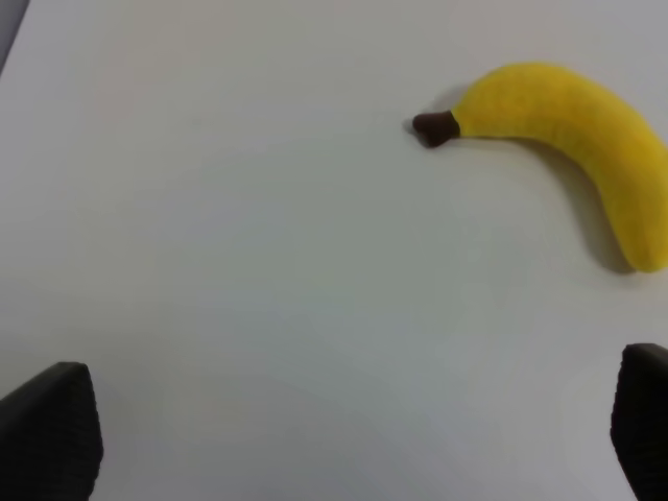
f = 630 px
- the point at [500, 183] depth (centimetres): 42.8
- the point at [37, 405] vs the point at [581, 259] farther: point at [581, 259]
- distance camera to the point at [549, 433] (centimetres): 35.9
- the point at [549, 433] ↔ the point at [528, 360] distance (centimetres): 4.2
